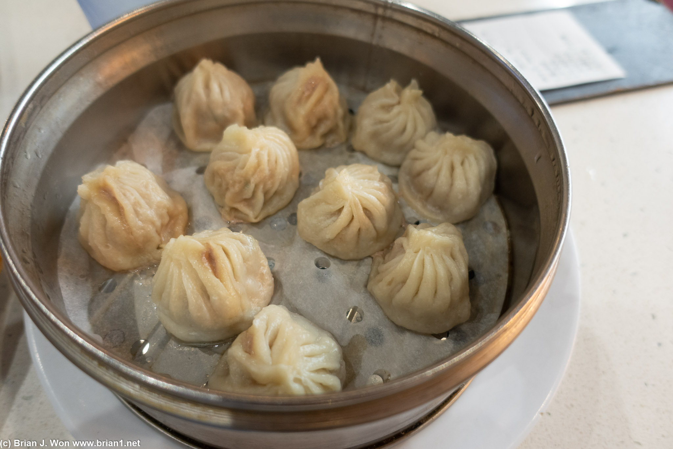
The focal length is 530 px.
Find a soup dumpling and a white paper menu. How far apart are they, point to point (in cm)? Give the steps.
Soup dumpling: pixel (281, 357), depth ≈ 19.6 cm
White paper menu: pixel (548, 48), depth ≈ 39.3 cm
Gap in the image plane ≈ 25.2 cm
Depth gap = 39.3 − 19.6 = 19.7 cm
Distance = √(gap in the image plane² + depth gap²) = √(25.2² + 19.7²) = 32.0 cm
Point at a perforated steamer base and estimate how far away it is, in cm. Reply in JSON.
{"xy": [290, 271], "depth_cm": 24.0}
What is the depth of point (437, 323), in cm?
22.3
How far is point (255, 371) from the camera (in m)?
0.193
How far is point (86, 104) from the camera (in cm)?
25.1
